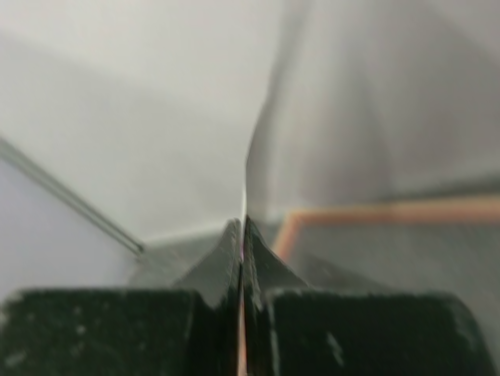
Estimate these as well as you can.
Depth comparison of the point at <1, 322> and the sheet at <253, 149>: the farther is the sheet at <253, 149>.
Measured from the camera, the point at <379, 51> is 41.9 cm away.
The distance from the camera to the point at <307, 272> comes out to 55.6 cm.
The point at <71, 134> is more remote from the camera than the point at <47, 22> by 18.9 cm.
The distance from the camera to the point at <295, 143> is 56.0 cm.
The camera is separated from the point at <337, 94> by 47.6 cm.
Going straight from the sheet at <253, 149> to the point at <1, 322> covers 56.9 cm.
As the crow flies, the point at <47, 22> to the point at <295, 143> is 42.8 cm.
